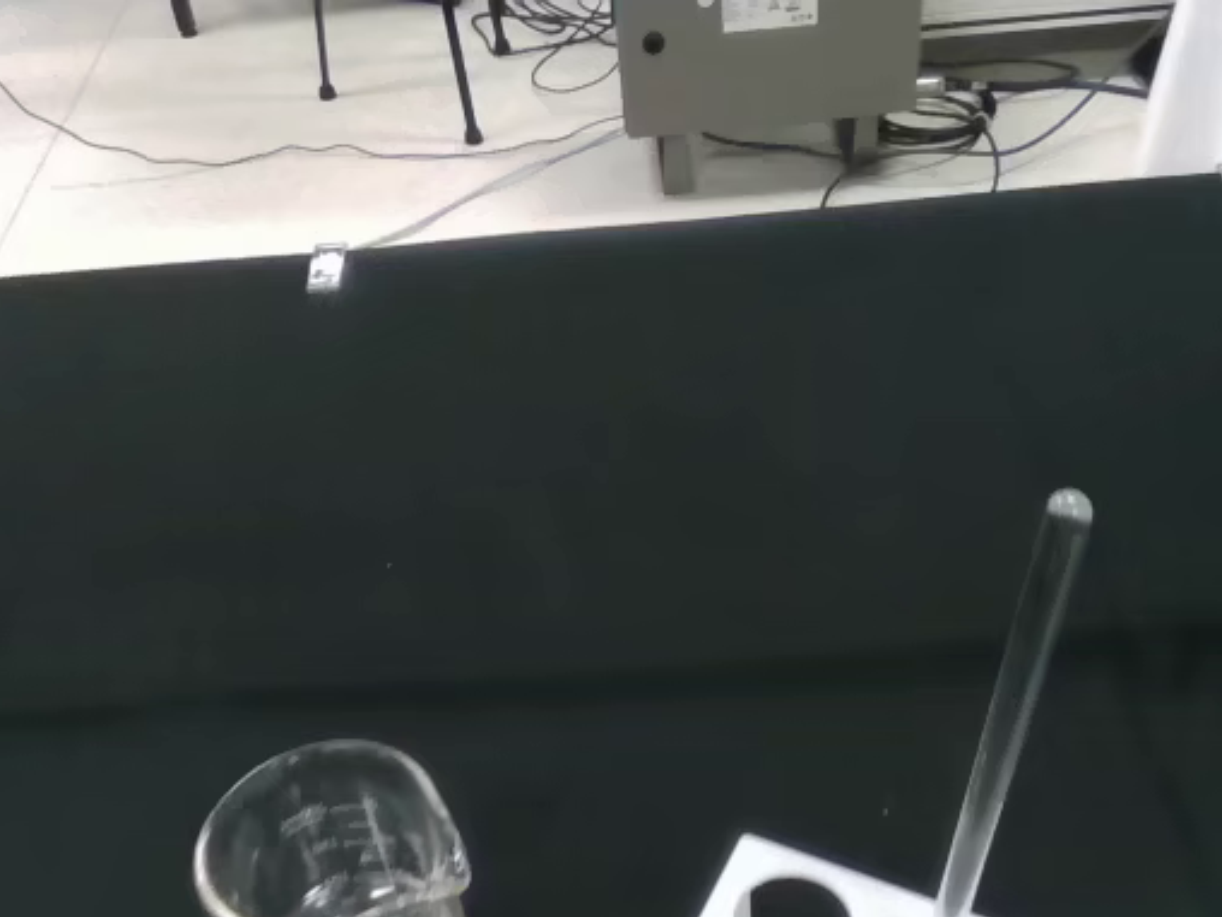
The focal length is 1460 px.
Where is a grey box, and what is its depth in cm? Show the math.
Position in the image: (768, 58)
Edge pixels: (621, 98), (915, 98)
Span in pixels = 915 - 621 = 294 px
True span ≈ 44.5 cm
Distance from the camera = focal length * true span / span in pixels = 1460 * 44.5 / 294 = 221.0 cm
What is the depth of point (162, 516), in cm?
66.5
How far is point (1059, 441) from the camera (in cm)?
65.4
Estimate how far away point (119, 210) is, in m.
2.39
